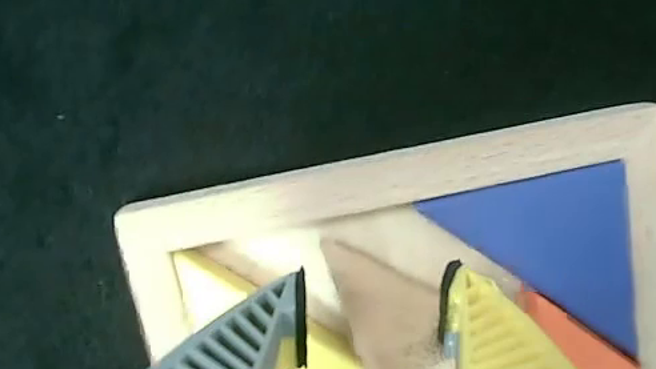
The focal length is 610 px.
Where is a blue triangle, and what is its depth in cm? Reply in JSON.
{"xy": [556, 229], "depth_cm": 13.9}
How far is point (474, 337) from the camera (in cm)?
10.8
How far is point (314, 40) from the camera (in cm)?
12.9
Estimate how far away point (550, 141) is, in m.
0.132
